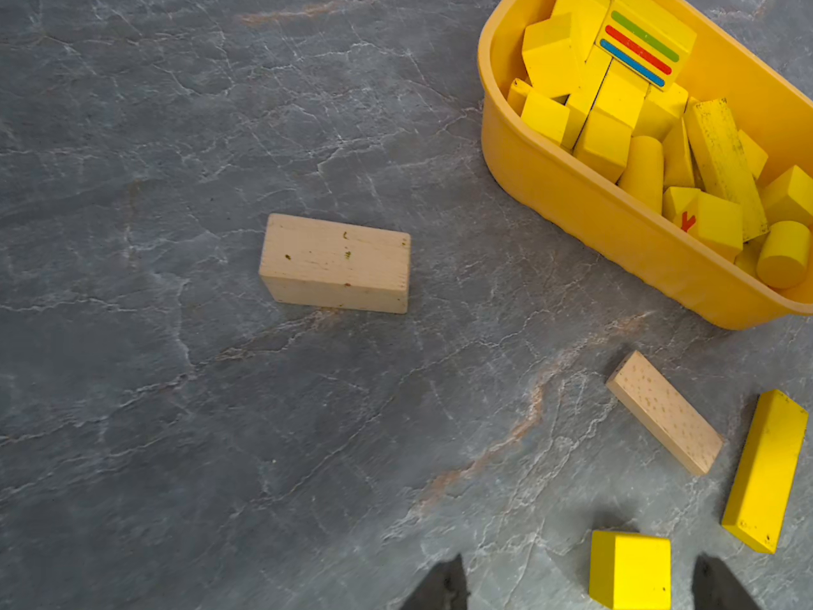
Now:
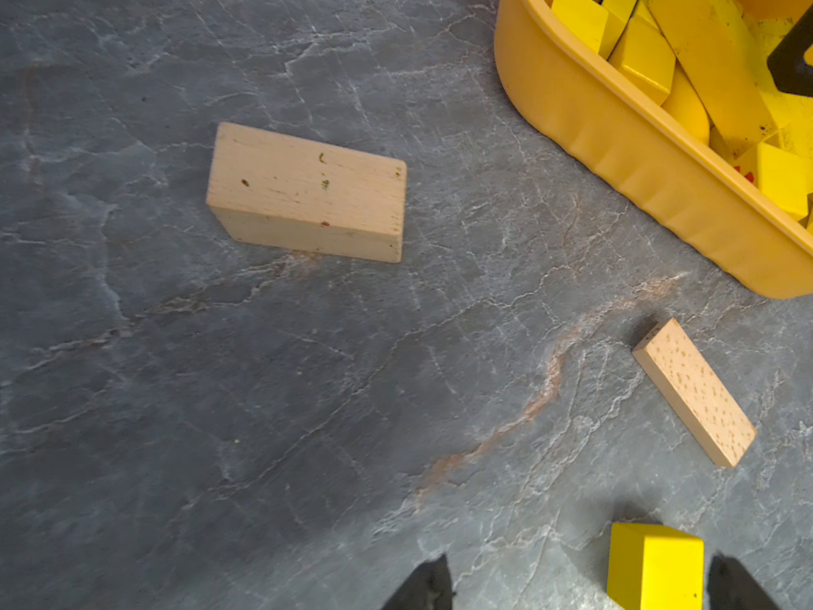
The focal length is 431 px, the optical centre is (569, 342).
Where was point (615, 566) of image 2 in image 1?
[596, 569]
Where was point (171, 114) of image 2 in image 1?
[232, 209]
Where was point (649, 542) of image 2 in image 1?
[619, 540]
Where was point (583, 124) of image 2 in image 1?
[553, 197]
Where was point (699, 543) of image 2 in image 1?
[666, 543]
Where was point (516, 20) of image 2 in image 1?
[494, 122]
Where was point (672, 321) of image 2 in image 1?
[636, 353]
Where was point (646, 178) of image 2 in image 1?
[609, 236]
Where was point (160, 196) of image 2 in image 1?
[221, 271]
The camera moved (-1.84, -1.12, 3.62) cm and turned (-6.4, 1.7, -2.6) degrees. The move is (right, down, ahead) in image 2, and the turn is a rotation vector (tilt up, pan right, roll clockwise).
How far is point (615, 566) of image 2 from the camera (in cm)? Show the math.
Match in image 1: (596, 569)
Lens distortion: small, but non-square pixels can throw off triangulation
Estimated depth ~ 19.3 cm
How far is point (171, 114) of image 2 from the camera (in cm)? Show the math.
Match in image 1: (232, 209)
Lens distortion: small, but non-square pixels can throw off triangulation
Estimated depth ~ 16.4 cm
